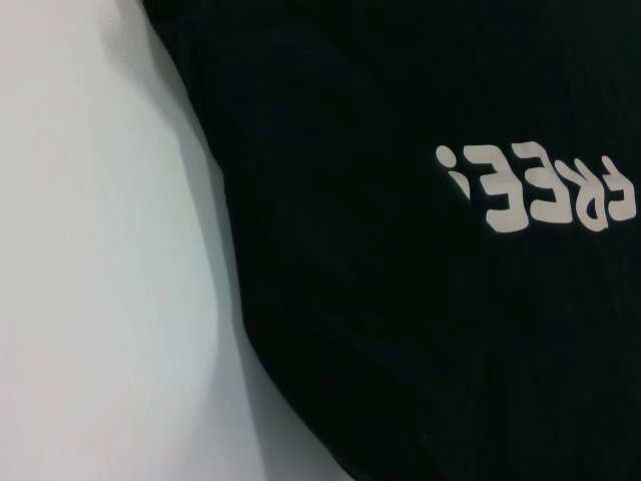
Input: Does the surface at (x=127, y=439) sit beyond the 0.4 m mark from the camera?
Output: no
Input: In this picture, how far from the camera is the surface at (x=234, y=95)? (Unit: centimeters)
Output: 25.6 cm
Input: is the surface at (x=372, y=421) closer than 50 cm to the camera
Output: yes
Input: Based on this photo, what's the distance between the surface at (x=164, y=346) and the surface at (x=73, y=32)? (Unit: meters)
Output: 0.130 m
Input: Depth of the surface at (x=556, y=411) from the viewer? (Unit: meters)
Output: 0.296 m
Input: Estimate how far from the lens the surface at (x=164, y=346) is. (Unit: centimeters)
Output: 21.3 cm
